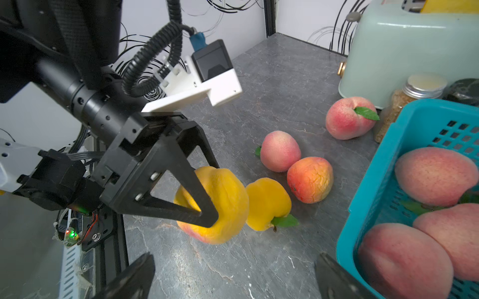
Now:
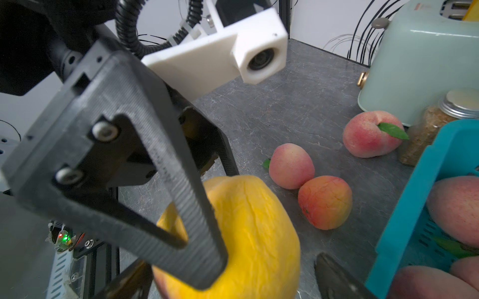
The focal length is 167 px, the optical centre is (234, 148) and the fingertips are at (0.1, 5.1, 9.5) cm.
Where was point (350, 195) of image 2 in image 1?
[331, 172]
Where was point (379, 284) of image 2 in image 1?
[348, 236]
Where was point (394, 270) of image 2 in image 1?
[362, 224]
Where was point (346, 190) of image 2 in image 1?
[327, 167]
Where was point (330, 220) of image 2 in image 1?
[314, 194]
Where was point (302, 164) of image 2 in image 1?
[289, 148]
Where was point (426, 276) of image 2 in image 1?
[390, 229]
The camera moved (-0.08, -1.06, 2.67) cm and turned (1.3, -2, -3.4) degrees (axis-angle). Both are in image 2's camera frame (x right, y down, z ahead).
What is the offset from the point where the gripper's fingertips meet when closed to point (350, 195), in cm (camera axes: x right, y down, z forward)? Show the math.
In image 1: (331, 172)
Lens distortion: small, but non-square pixels can throw off triangulation
Depth ≈ 22.6 cm
Right of the camera ≈ 15.8 cm
Down from the camera ≈ 5.9 cm
Offset = (right, down, depth) − fingertips = (15.8, 5.9, 22.6) − (0.1, 5.1, 9.5) = (15.7, 0.8, 13.1) cm
If I closed now, would that point be between the fingertips? no
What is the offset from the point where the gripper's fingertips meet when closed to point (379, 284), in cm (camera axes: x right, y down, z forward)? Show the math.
In image 1: (348, 236)
Lens distortion: small
With the camera's turn undone = (348, 236) rotated by (-1.3, 2, 3.4) degrees = (353, 250)
Shift in y = 250 − 284 = -34 px
Pixels from centre = 250 − 148 = 102 px
Depth = (focal length × move down − pixels from centre × move ahead) / shift = (167 × (-1.06) − 102 × 2.67) / (-34) = (-177.02 − 272.34) / (-34) = -449.36 / (-34) = 13.2 cm
Right of the camera ≈ 11.5 cm
Down from the camera ≈ 10.1 cm
Offset = (right, down, depth) − fingertips = (11.5, 10.1, 13.2) − (0.1, 5.1, 9.5) = (11.4, 5.0, 3.7) cm
If I closed now, would that point be between the fingertips? no
